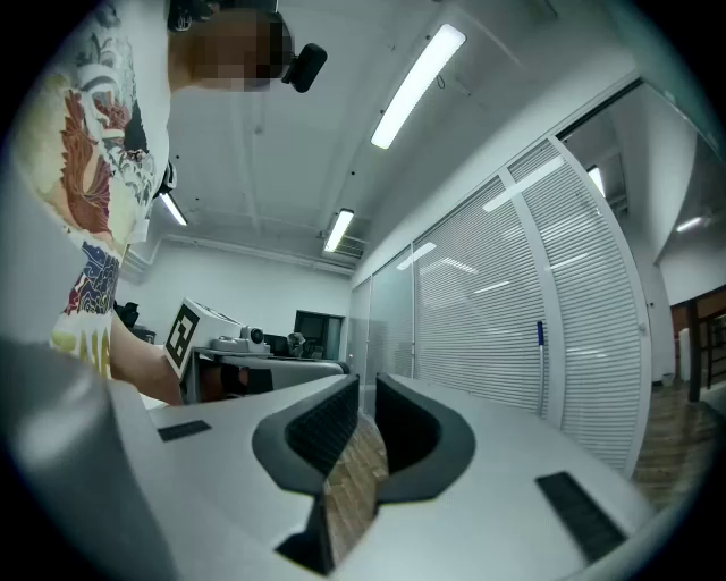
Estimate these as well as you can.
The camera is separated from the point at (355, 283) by 399 cm.
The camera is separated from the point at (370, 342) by 276 cm.
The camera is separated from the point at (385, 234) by 288 cm.
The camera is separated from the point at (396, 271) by 236 cm.
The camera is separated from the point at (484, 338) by 103 cm.
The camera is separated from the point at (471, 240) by 127 cm.
